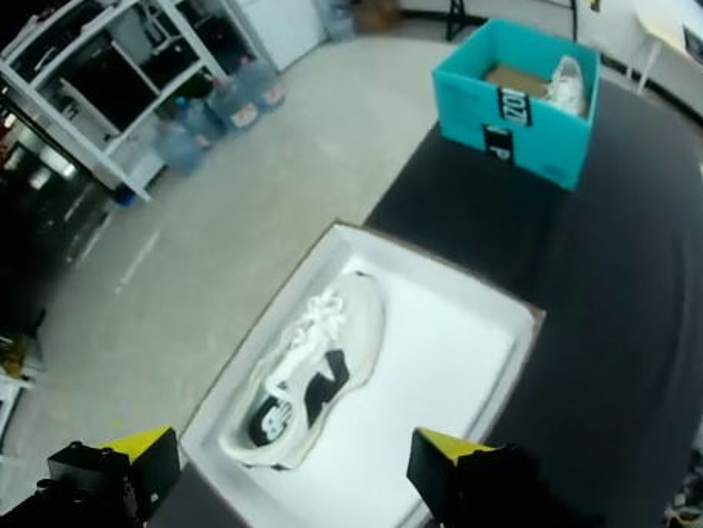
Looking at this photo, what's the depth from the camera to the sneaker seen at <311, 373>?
35.2 cm
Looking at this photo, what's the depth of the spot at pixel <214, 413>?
34.5 cm
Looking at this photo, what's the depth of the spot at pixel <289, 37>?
253.0 cm
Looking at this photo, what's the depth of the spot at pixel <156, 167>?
215.1 cm
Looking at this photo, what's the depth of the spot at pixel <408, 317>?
44.8 cm
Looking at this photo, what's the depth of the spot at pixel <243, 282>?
152.3 cm
